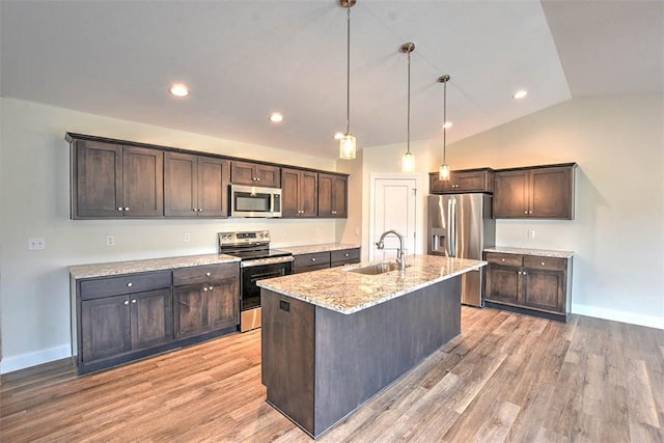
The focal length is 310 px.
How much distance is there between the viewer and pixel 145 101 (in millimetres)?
3092

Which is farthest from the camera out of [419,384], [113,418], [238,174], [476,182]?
[476,182]

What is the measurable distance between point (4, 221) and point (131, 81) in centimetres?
171

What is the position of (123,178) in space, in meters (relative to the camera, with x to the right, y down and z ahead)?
(-2.09, -0.43, 3.16)

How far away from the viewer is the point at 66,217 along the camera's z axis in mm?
3119

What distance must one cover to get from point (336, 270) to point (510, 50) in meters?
2.69

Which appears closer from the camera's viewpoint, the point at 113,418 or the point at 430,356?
the point at 113,418

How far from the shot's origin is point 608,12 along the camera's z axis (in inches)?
100

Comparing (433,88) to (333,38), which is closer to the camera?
(333,38)

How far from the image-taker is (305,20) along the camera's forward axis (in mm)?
2332

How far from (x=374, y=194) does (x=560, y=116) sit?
2.94 metres

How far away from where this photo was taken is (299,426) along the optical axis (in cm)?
213

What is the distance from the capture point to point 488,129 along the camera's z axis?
5.18 metres

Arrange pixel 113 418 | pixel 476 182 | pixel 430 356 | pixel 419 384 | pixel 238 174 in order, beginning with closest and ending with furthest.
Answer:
pixel 113 418
pixel 419 384
pixel 430 356
pixel 238 174
pixel 476 182

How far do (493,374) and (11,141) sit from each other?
4856mm

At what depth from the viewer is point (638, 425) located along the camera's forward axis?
2.15m

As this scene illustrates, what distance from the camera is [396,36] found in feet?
8.70

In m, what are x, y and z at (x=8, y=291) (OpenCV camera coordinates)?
(-2.95, 0.63, 2.86)

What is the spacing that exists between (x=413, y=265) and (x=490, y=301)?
2.38m

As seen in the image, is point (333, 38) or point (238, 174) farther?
point (238, 174)

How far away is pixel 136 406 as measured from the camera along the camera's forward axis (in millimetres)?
2354

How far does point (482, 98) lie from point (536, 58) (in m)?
0.79

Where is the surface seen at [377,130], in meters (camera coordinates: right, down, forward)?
(0.67, -1.35, 4.62)
